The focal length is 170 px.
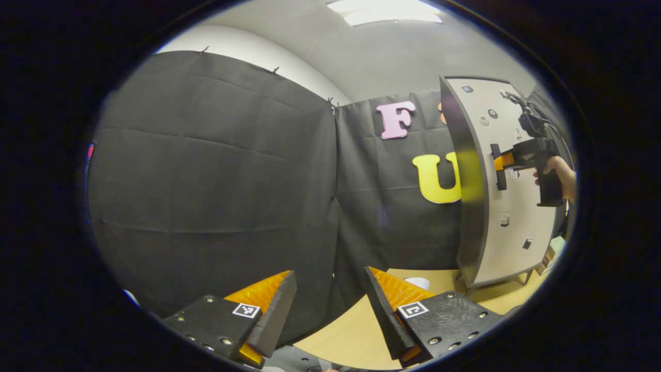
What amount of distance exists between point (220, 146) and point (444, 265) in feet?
4.447

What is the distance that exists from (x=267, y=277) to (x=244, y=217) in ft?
1.137

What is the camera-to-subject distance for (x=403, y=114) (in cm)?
100.4

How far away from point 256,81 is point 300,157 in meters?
0.617

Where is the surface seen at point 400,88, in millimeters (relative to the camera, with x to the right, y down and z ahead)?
(1284, -2022, 2247)

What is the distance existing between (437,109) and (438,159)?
461mm

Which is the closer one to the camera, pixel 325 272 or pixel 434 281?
pixel 434 281

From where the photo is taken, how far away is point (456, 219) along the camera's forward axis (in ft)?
2.322

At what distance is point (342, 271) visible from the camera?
106.0cm

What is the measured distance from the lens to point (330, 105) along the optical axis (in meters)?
1.352

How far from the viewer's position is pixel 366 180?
106.2cm

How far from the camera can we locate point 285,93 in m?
0.893

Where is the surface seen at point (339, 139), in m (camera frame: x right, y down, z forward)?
(0.079, -0.432, 1.233)

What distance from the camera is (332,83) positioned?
2352 millimetres

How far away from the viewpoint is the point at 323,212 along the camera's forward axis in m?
1.050

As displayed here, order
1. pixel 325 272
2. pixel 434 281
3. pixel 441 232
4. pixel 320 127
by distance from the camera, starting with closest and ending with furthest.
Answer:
pixel 434 281 < pixel 441 232 < pixel 325 272 < pixel 320 127

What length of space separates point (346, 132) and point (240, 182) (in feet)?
2.975

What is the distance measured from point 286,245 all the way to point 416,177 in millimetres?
856

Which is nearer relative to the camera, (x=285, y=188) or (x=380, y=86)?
(x=285, y=188)

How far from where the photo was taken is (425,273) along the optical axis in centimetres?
71.7

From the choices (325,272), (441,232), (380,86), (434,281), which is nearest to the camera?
(434,281)

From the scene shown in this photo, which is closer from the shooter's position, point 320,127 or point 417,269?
point 417,269

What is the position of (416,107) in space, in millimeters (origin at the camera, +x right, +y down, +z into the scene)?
(645, -670, 955)
